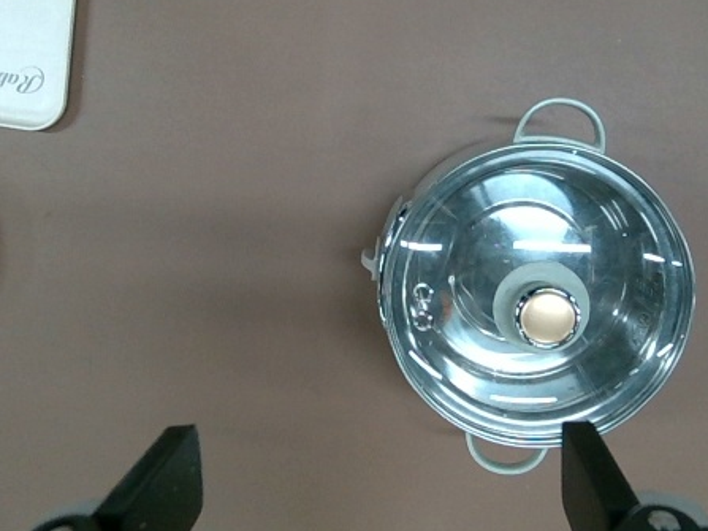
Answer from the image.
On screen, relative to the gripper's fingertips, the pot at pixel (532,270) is higher.
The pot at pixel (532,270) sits 0.293 m from the gripper's fingertips.
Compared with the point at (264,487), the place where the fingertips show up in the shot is higher.
